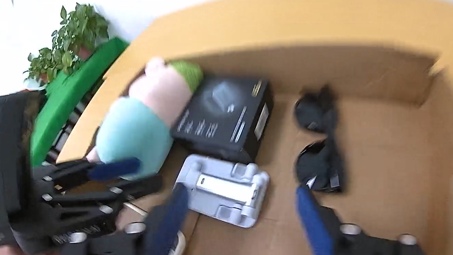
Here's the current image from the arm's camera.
To tow the plush pig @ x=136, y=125 further from the centre of the photo, which side of it should the rope be tied to, right or left?
left

Looking at a transparency of this image from the side where it reads correctly, is the plush pig to the left or right?
left

